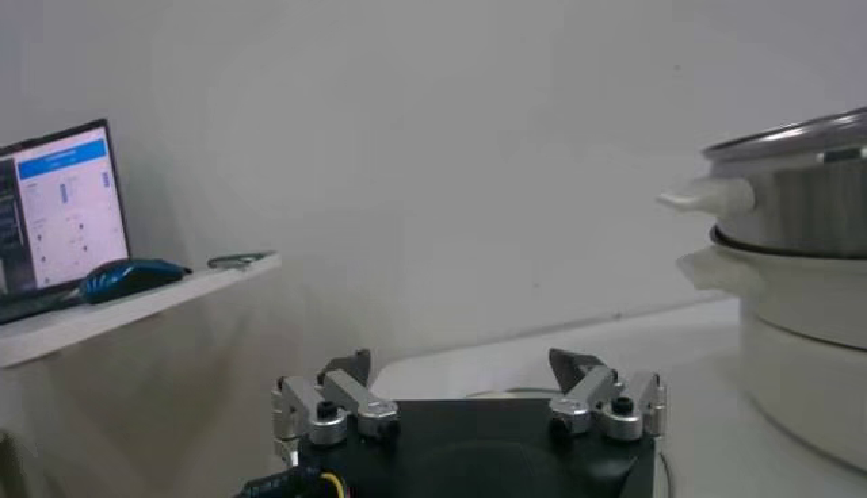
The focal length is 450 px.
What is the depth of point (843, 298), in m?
0.263
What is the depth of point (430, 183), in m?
0.671
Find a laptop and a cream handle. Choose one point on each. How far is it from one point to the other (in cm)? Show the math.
Laptop: pixel (61, 210), depth ≈ 68.8 cm
Cream handle: pixel (718, 196), depth ≈ 31.3 cm
Difference across the image ≈ 78.8 cm
Depth difference = 68.8 - 31.3 = 37.5 cm
Total distance = sqrt(difference across the image^2 + depth difference^2) = sqrt(78.8^2 + 37.5^2) = 87.3 cm
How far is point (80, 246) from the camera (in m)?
0.683
